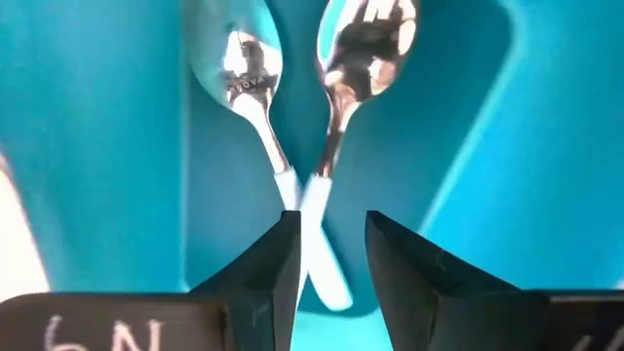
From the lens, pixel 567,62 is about 10.6 cm away.
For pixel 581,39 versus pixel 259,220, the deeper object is pixel 259,220.
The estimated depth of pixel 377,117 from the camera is 11.9 cm.
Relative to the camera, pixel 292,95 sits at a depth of 11.5 cm.
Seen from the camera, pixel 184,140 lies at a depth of 12.7 cm.
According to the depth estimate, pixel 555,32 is 10.2 cm from the camera.
